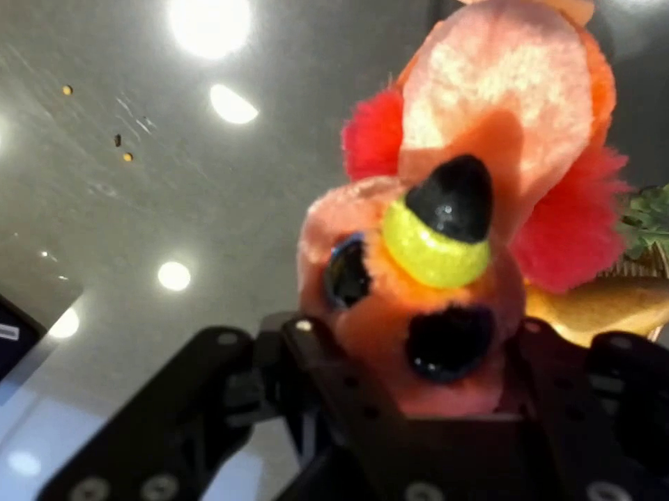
What is the depth value of the leafy sprig near x=654, y=216?
268 mm

What is the depth value of the point at x=355, y=318?
126 mm

What is the depth value of the point at x=404, y=436?
81 mm

What is the depth value of the point at x=265, y=129?
333 mm

What is the depth value of the point at x=466, y=233?
117 mm

What is the depth value of the point at x=7, y=110?
334 mm

How far is the point at x=591, y=113 from where the picture was taken?
135 mm

